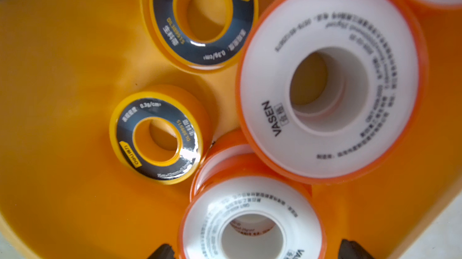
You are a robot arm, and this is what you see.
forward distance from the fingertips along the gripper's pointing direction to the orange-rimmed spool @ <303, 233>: 1 cm.
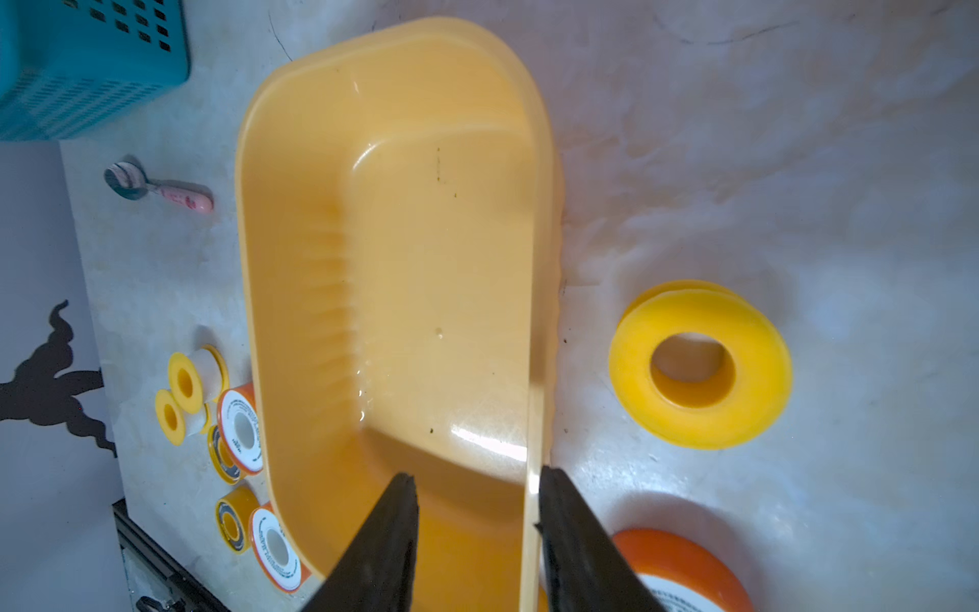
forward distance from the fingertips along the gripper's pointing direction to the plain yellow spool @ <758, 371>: 3 cm.
